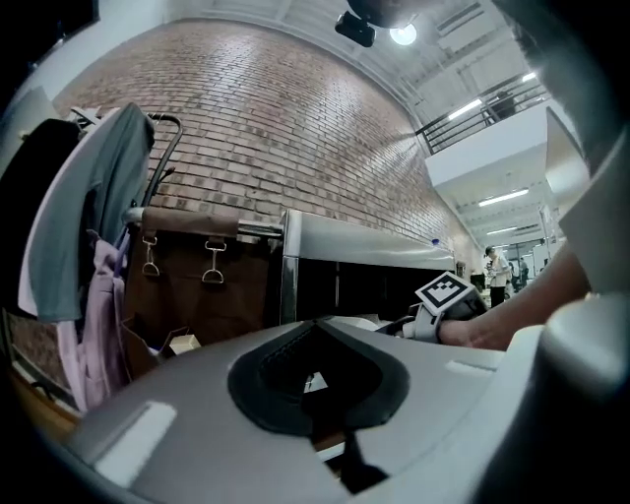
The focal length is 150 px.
How far does the point at <180, 306> lie from the point of view of this shot? (in cm) Leave out the unit. 17.0
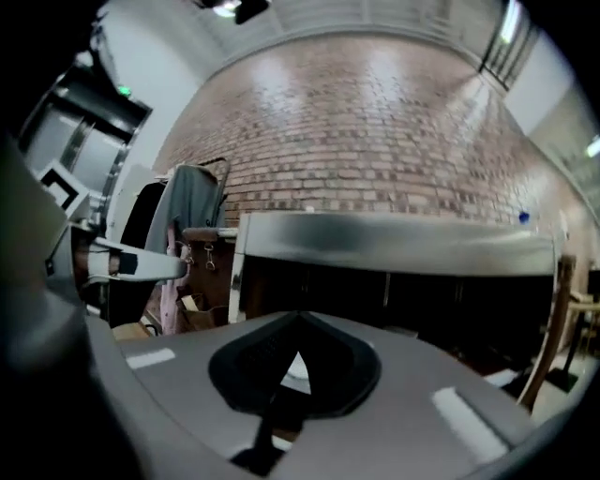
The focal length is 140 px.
How far does the point at <252, 158> lie from the point of view of this shot? (in cm) Leave out the unit. 89.0
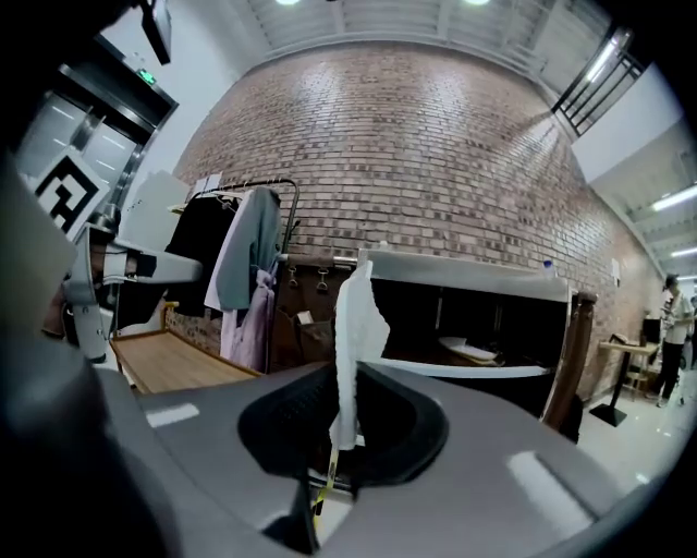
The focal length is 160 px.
How far does the point at <353, 135> lie from the point of view of this shot? (in cm) Leave out the unit. 100.7
